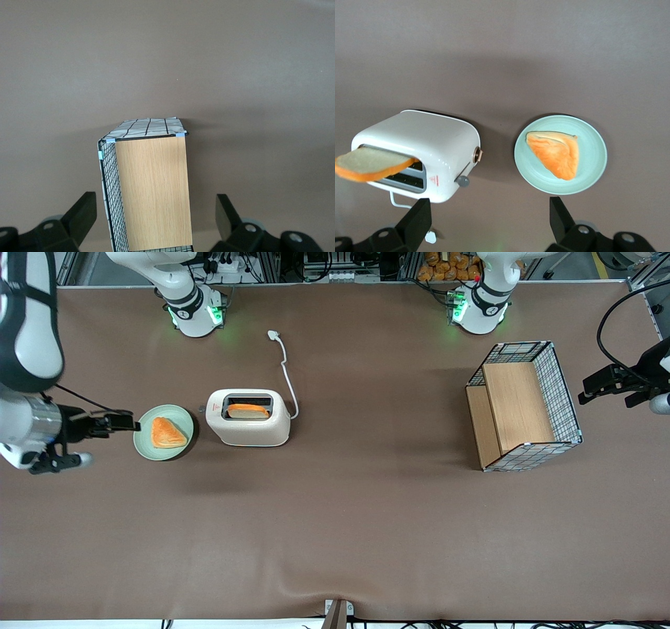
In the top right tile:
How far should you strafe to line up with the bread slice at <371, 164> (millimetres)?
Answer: 213 to the left
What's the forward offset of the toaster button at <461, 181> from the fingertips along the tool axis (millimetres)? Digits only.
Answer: 216
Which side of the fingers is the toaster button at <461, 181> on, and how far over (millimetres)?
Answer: 72 to the left
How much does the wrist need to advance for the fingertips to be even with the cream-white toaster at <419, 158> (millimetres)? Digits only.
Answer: 203
